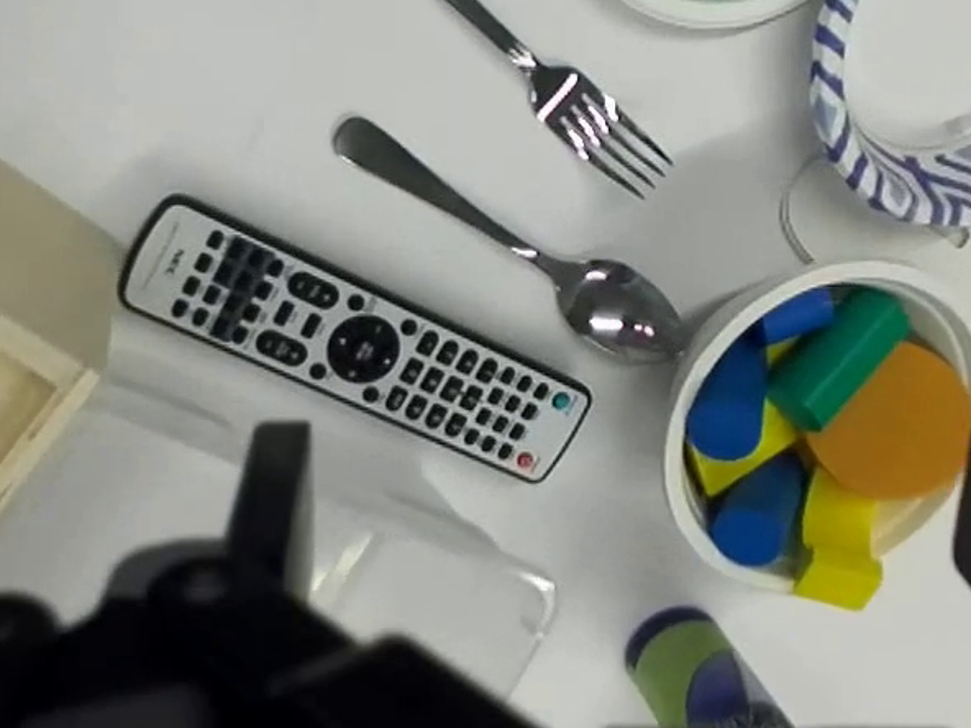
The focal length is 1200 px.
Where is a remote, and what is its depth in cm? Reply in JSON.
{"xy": [238, 289], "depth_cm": 46.6}
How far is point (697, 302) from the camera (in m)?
0.535
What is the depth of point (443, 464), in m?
0.539
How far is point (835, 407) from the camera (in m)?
0.502
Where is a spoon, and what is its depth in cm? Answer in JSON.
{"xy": [610, 300], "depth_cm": 51.2}
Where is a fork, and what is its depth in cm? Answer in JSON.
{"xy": [581, 112], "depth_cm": 48.8}
